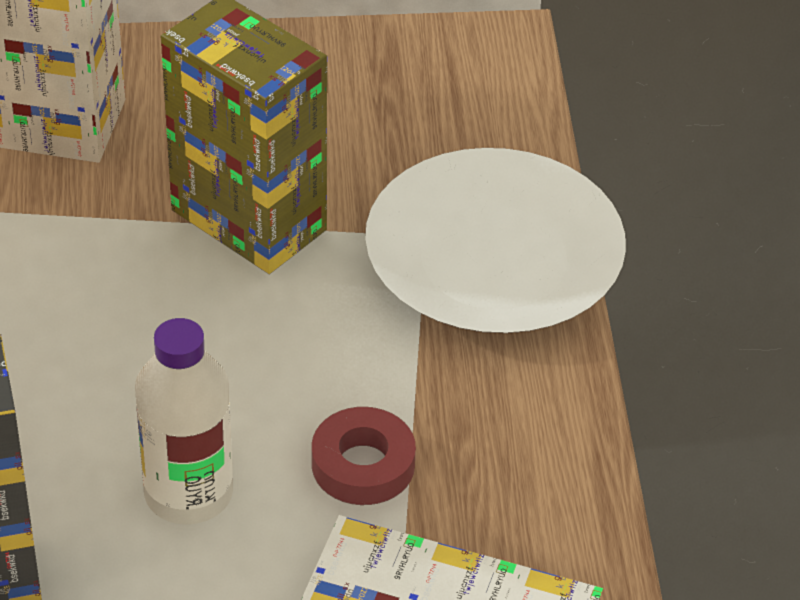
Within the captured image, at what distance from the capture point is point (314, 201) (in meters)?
1.672

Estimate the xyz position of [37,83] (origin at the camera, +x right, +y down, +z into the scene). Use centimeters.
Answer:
(-25.7, -15.3, 170.4)

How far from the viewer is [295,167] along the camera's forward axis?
5.344ft

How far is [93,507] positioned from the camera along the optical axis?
1530mm

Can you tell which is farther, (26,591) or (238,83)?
(238,83)

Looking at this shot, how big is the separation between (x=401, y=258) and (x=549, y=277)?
104mm

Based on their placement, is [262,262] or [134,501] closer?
[134,501]

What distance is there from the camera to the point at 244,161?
1615 millimetres

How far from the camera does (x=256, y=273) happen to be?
1.676 metres

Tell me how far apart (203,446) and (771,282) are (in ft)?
4.200

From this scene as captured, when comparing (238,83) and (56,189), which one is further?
(56,189)

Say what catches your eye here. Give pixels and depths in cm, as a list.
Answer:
- bottle (184, 426): 145.3 cm

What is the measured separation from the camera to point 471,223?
67.31 inches

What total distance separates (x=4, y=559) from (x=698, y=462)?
3.821ft

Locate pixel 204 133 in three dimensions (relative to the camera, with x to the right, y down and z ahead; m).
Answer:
(-0.132, -0.113, 1.629)

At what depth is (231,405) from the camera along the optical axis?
5.222ft

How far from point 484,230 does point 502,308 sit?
7.7 cm

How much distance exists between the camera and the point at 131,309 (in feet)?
5.412
